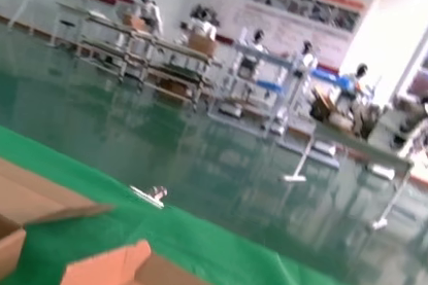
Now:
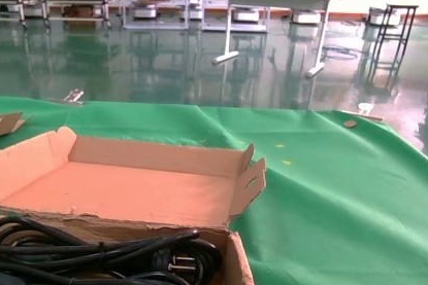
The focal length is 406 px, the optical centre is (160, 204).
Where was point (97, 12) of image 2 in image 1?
[188, 93]
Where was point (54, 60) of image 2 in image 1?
[132, 118]
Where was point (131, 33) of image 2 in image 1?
[211, 122]
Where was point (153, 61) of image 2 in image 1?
[220, 153]
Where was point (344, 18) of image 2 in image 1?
[419, 184]
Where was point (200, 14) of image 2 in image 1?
[281, 130]
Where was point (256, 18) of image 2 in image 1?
[332, 151]
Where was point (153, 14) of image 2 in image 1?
[237, 113]
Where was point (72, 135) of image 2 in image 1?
[148, 251]
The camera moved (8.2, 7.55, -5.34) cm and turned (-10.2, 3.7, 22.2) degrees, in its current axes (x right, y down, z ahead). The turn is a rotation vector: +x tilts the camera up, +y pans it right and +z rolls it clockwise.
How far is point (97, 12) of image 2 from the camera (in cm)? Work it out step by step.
Same point in image 1: (188, 93)
Lens distortion: small
Without the rotation = (188, 93) rotated by (10.2, -3.7, -22.2) degrees = (102, 15)
Shift in x = 102 - 97 = 5 px, too small to triangulate
Depth by eye ≈ 531.3 cm
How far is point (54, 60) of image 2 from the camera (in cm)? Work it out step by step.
Same point in image 1: (132, 118)
Lens distortion: small
Without the rotation = (132, 118) rotated by (10.2, -3.7, -22.2) degrees = (57, 63)
Shift in x = 57 - 54 = 3 px, too small to triangulate
Depth by eye ≈ 393.5 cm
